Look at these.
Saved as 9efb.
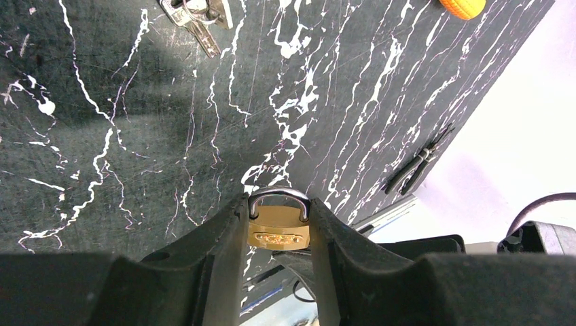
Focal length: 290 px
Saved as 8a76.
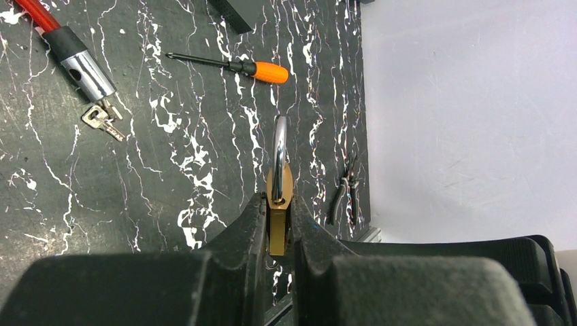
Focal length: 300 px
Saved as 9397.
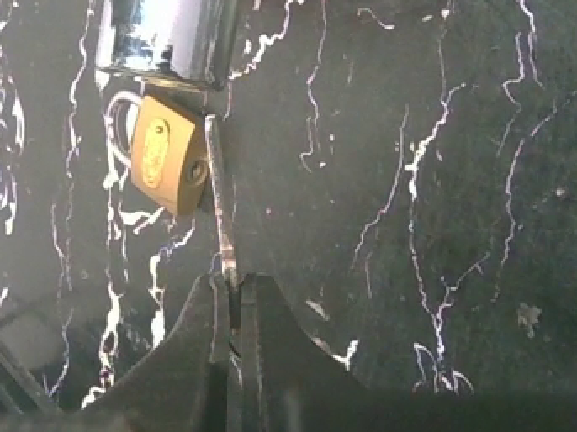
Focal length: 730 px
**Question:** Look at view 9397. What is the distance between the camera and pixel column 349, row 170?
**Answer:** Maybe 0.216 m.

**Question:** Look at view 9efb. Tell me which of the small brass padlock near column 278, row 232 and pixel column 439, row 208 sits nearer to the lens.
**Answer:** The closer one is the small brass padlock near column 278, row 232.

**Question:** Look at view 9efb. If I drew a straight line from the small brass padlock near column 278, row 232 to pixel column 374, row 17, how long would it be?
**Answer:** It's about 0.177 m.

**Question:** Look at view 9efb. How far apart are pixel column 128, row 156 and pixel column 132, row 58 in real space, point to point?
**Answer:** roughly 0.057 m

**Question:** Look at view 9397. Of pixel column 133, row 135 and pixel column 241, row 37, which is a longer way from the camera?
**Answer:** Pixel column 133, row 135, by depth.

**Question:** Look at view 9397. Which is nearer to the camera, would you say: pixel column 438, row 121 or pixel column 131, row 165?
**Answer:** It's pixel column 438, row 121.

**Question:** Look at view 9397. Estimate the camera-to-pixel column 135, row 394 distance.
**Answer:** The depth is 0.083 m.

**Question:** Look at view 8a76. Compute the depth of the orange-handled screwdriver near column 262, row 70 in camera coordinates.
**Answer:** About 0.410 m.

